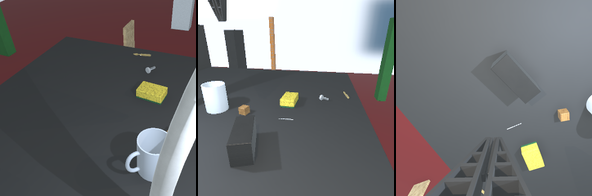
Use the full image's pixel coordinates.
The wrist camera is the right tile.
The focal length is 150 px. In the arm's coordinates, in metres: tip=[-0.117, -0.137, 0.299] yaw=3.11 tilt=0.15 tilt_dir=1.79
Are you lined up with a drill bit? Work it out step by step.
Drill bit: at (513, 126)
Where the gripper would land: (501, 66)
Offset right in the picture: about 0.030 m
Offset up in the picture: about -0.227 m
Picture right, in the arm's axes = (cos(yaw), sin(yaw)) = (cos(3.11), sin(3.11)) = (-1.000, 0.032)
Picture up, in the arm's axes = (-sin(yaw), cos(yaw)) = (-0.032, -1.000)
Move = offset right * picture right + offset up * picture up = 0.030 * (-1.000, 0.032) + (-0.227) * (-0.032, -1.000) = (-0.023, 0.228) m
New position = tip + move = (-0.117, -0.137) + (-0.023, 0.228) = (-0.140, 0.091) m
Distance to move = sqrt((-0.023)^2 + 0.228^2) = 0.229 m
Lined up (within 0.02 m)? 0.229 >= 0.02, so no
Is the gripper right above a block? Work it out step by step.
Block: at (563, 115)
Where the gripper would land: (501, 66)
Offset right in the picture: about 0.187 m
Offset up in the picture: about -0.171 m
Picture right, in the arm's axes = (cos(yaw), sin(yaw)) = (cos(3.11), sin(3.11)) = (-1.000, 0.032)
Picture up, in the arm's axes = (-sin(yaw), cos(yaw)) = (-0.032, -1.000)
Move = offset right * picture right + offset up * picture up = 0.187 * (-1.000, 0.032) + (-0.171) * (-0.032, -1.000) = (-0.182, 0.177) m
New position = tip + move = (-0.117, -0.137) + (-0.182, 0.177) = (-0.299, 0.040) m
Distance to move = sqrt((-0.182)^2 + 0.177^2) = 0.254 m
Lined up (within 0.02 m)? 0.254 >= 0.02, so no
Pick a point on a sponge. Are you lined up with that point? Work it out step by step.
Sponge: at (532, 156)
Where the gripper would land: (501, 66)
Offset right in the picture: about 0.091 m
Offset up in the picture: about -0.330 m
Picture right, in the arm's axes = (cos(yaw), sin(yaw)) = (cos(3.11), sin(3.11)) = (-1.000, 0.032)
Picture up, in the arm's axes = (-sin(yaw), cos(yaw)) = (-0.032, -1.000)
Move = offset right * picture right + offset up * picture up = 0.091 * (-1.000, 0.032) + (-0.330) * (-0.032, -1.000) = (-0.080, 0.333) m
New position = tip + move = (-0.117, -0.137) + (-0.080, 0.333) = (-0.197, 0.196) m
Distance to move = sqrt((-0.080)^2 + 0.333^2) = 0.342 m
Lined up (within 0.02 m)? 0.342 >= 0.02, so no
